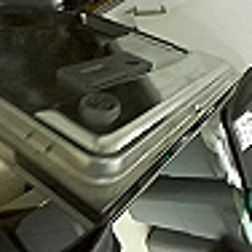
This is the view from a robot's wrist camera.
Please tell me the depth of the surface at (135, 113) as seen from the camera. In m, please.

0.352

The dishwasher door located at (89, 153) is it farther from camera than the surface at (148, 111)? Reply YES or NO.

NO

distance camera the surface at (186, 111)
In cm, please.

44.1

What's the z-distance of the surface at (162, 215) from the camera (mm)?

1122

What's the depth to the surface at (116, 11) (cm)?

94.5

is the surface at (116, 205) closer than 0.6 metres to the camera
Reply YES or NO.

YES

